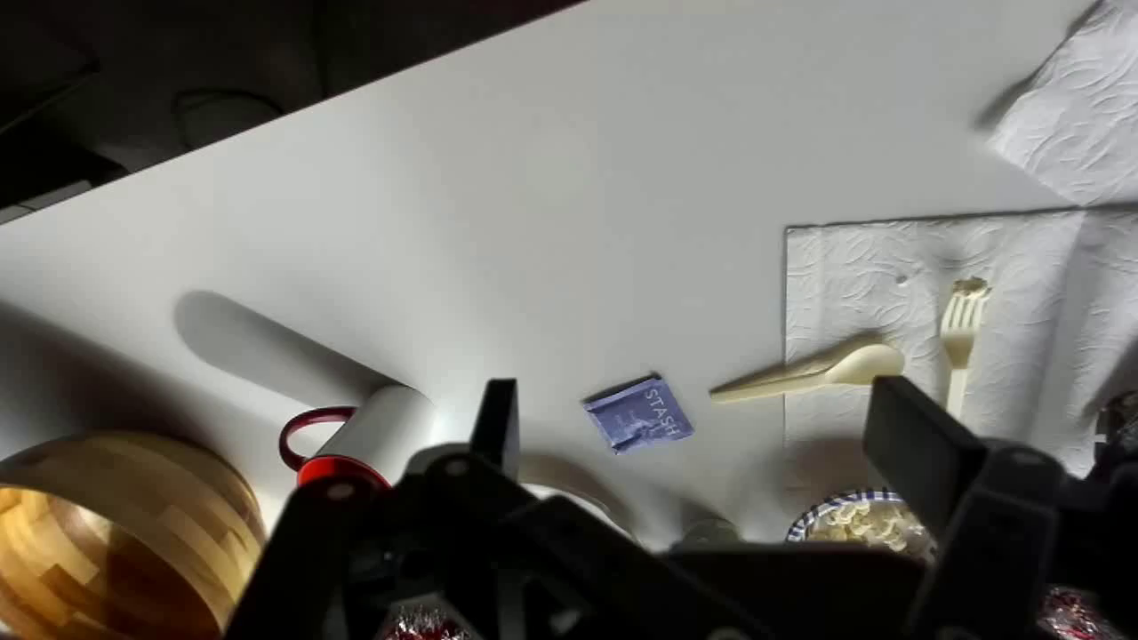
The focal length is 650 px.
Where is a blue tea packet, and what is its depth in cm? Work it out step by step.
Pixel: (639, 414)
Edges: (598, 429), (677, 402)
Span in pixels = √((677 − 598)² + (429 − 402)²) = 83 px
Real span ≈ 7.5 cm
Distance from the camera = focal length × real span / span in pixels = 650 × 7.5 / 83 = 58.7 cm
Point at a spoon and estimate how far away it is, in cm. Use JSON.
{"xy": [813, 377], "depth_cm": 50.1}
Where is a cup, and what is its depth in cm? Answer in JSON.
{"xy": [381, 436], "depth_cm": 53.5}
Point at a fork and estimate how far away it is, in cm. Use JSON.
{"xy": [960, 332], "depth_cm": 46.1}
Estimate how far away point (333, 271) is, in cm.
55.2
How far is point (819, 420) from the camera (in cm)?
53.1
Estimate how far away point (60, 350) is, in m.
0.676
